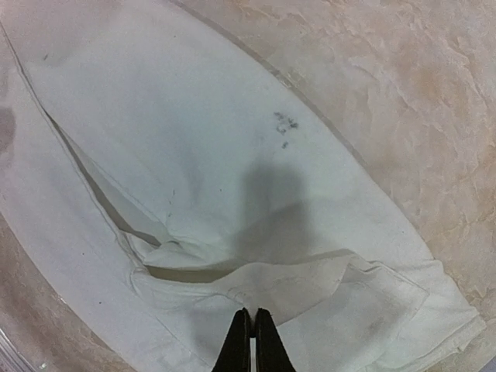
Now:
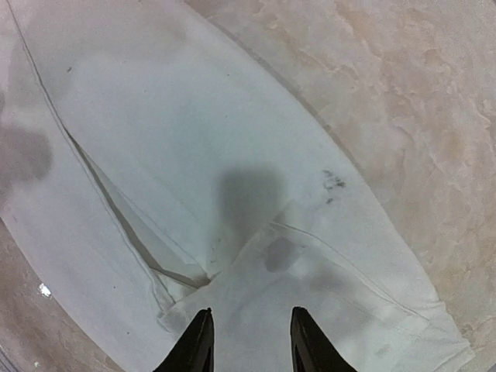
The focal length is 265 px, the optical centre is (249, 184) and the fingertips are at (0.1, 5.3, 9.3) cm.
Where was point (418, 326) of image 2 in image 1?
[414, 293]
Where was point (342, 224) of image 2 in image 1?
[302, 169]
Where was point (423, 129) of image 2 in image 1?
[386, 67]
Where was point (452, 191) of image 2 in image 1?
[432, 132]
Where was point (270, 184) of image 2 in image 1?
[219, 131]
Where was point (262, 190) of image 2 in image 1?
[211, 137]
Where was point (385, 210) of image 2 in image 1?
[352, 153]
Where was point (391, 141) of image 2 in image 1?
[350, 81]
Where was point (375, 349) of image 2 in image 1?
[366, 320]
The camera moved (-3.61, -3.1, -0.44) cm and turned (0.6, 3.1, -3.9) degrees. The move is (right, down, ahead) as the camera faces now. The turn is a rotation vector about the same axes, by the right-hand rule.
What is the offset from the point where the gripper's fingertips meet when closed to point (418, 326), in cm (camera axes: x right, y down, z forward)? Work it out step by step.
In image 1: (414, 293)
Lens distortion: too large to triangulate
Estimated depth: about 17.4 cm
Right of the camera: about 14.7 cm
Down from the camera: about 12.3 cm
Offset = (right, down, depth) - fingertips = (14.7, 12.3, 17.4) - (0.1, 5.3, 9.3) = (14.6, 7.0, 8.1) cm
Would the fingertips close on that exact spot? no
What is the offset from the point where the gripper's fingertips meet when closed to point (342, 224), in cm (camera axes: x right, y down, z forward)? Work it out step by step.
In image 1: (302, 169)
Lens distortion: small
With the camera's turn undone = (302, 169) rotated by (-0.6, -3.1, 3.9) degrees = (288, 175)
Disparity in x = 288 - 342 = -54 px
Pixels from centre = 288 - 249 = 39 px
Depth = (focal length * move right - pixels from centre * move ahead) / disparity = (265 * (-3.61) - 39 * (-0.44)) / (-54) = (-956.65 - (-17.16)) / (-54) = -939.49 / (-54) = 17.4 cm
Right of the camera: about 6.4 cm
Down from the camera: about 2.7 cm
Offset = (right, down, depth) - fingertips = (6.4, 2.7, 17.4) - (0.1, 5.3, 9.3) = (6.3, -2.6, 8.1) cm
Would the fingertips close on that exact spot? no
